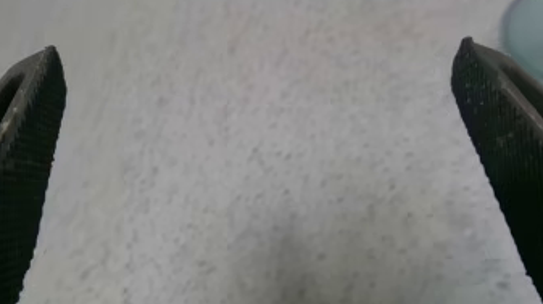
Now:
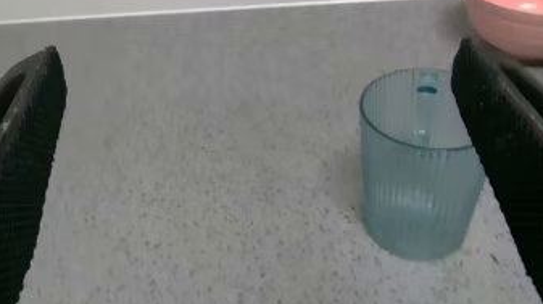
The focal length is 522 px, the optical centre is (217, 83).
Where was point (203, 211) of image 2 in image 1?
[330, 121]
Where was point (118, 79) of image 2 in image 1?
out of view
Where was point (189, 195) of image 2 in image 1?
[315, 104]
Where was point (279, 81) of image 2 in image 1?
out of view
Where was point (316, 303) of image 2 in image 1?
[446, 217]
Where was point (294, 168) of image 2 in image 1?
[423, 73]
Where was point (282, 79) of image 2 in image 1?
out of view
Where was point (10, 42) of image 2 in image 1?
out of view
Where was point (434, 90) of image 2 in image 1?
out of view
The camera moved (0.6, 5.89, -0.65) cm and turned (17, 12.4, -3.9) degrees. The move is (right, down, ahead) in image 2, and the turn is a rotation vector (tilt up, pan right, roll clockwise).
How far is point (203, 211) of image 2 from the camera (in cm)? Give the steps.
Match in image 1: (330, 121)
Lens distortion: small
Without the rotation = (330, 121) rotated by (-17, -12.4, 3.9) degrees = (210, 287)
Disparity in y = 287 - 211 = 76 px
Pixels from centre = 287 - 83 = 204 px
Depth = (focal length * move down - pixels from centre * move ahead) / disparity = (522 * 5.89 - 204 * (-0.65)) / 76 = (3074.58 - (-132.6)) / 76 = 3207.18 / 76 = 42.2 cm
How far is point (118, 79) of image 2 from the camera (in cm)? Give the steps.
Match in image 1: out of view, so can't triangulate
Estimated depth ≈ 60.4 cm
